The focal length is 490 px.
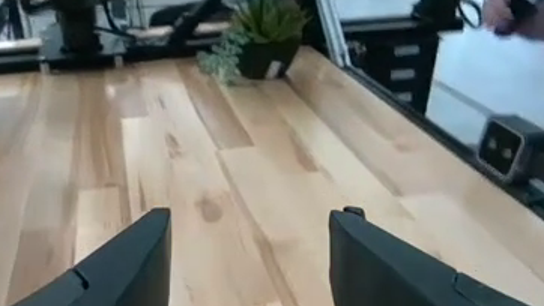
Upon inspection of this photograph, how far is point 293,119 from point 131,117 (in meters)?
0.193

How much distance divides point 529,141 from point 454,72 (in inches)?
125.27

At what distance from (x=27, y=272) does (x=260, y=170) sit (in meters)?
0.227

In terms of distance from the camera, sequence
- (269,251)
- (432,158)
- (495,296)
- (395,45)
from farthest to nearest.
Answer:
1. (395,45)
2. (432,158)
3. (269,251)
4. (495,296)

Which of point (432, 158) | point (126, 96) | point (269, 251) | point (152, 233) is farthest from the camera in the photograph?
point (126, 96)

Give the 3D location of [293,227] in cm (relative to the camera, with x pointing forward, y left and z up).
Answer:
(39.8, -1.6, -6.0)

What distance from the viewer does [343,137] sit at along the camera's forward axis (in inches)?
21.28

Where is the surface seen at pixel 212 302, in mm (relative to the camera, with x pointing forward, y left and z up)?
(323, 40, -100)

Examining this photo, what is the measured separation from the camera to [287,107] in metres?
0.608

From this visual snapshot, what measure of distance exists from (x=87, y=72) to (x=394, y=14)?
0.557 m

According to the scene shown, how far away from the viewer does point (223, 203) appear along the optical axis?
0.423 m

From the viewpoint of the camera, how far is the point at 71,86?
0.657 meters

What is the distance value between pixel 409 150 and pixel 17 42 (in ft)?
2.158

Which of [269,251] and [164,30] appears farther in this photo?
[164,30]

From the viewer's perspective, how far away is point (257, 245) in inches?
14.83

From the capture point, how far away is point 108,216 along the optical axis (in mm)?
398

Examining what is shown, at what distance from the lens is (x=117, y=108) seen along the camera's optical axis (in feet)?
1.943

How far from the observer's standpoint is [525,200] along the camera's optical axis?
0.435m

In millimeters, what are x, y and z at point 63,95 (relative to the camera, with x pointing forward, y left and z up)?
(628, 281, 78)

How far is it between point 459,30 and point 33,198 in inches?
30.59

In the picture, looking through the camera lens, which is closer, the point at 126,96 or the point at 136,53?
the point at 126,96

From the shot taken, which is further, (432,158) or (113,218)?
(432,158)

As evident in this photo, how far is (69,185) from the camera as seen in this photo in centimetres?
43.7
